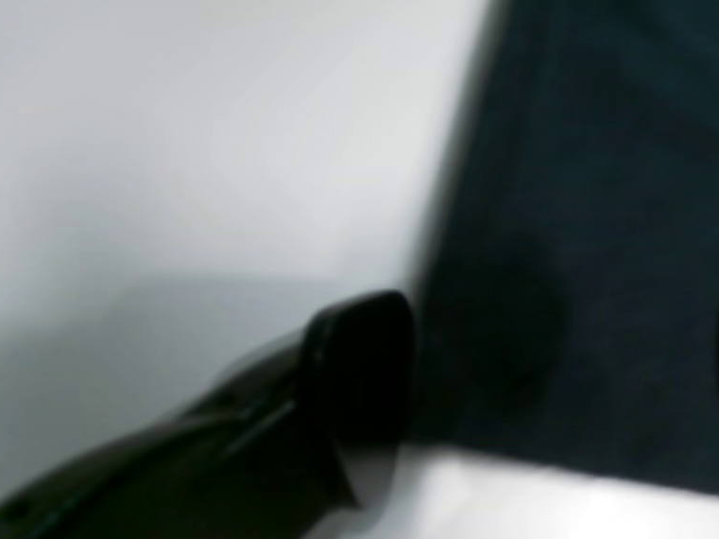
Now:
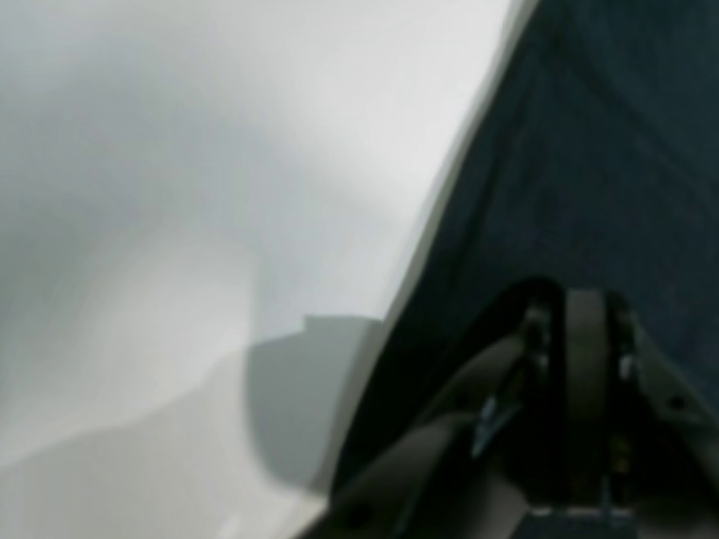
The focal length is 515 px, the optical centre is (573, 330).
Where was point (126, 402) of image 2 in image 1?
out of view
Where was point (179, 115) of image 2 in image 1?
out of view
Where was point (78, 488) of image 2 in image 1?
out of view
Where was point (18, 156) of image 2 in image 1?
out of view
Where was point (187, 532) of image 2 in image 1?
[142, 12]
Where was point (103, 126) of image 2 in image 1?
out of view
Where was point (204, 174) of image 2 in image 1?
out of view
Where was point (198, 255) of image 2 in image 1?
out of view
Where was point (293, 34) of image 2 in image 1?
out of view
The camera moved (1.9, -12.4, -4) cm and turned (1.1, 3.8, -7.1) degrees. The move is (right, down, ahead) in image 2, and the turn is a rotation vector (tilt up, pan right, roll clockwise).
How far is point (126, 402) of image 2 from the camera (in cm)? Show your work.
Same point in image 1: out of view, so can't triangulate
Depth by eye ~ 12.8 cm
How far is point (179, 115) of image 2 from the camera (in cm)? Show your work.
Same point in image 1: out of view, so can't triangulate
Depth by eye ~ 13.6 cm
